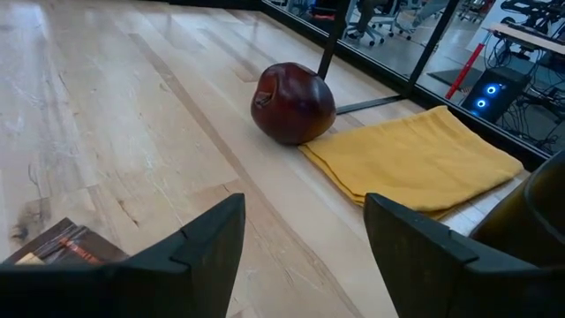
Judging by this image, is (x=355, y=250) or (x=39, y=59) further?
(x=39, y=59)

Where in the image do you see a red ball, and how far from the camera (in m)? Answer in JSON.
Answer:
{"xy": [293, 101], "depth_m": 0.229}

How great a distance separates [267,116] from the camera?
23.9 cm

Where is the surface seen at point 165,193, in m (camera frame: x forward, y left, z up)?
(0.188, 0.077, -0.024)

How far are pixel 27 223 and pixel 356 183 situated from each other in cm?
21.3

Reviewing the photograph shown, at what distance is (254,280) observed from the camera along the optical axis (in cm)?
15.7

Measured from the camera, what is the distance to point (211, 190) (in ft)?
0.654

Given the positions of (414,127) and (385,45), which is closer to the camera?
(414,127)

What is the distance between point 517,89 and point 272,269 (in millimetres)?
2813

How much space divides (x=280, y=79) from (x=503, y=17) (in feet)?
10.857

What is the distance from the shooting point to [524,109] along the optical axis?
2820 millimetres

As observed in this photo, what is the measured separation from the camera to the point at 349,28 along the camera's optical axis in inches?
138.73

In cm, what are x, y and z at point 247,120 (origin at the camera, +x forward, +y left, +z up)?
(28.0, 3.3, 3.6)

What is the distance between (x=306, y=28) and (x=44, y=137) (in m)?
0.464

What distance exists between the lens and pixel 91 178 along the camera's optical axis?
184 mm

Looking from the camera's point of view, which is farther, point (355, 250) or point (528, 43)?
point (528, 43)

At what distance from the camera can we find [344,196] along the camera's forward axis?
226mm

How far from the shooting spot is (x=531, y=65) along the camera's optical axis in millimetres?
2459
